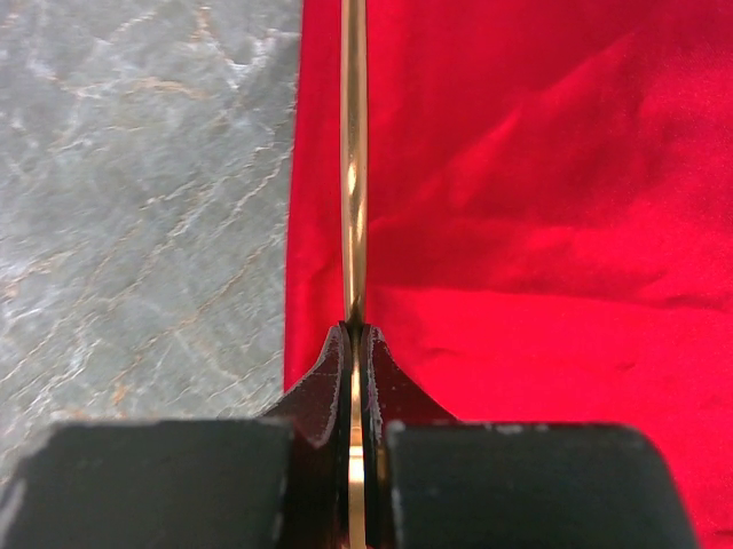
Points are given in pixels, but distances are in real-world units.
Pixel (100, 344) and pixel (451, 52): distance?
Just about 0.200 metres.
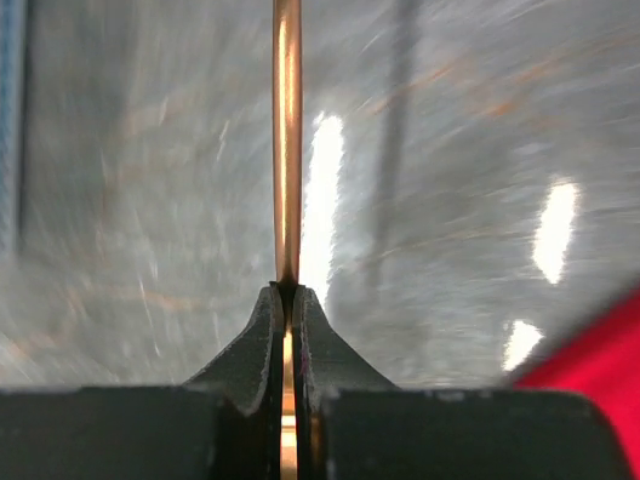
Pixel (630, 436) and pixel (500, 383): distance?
Just about 0.054 metres.
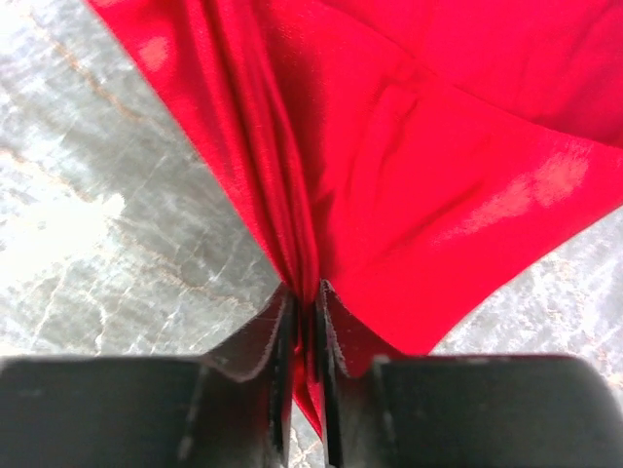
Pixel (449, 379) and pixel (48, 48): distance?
Just about 0.126 metres.
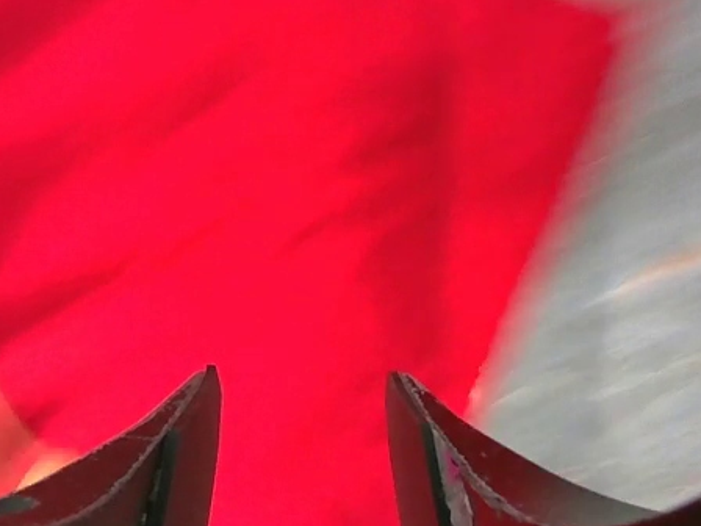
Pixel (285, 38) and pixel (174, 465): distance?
Just about 0.157 metres.
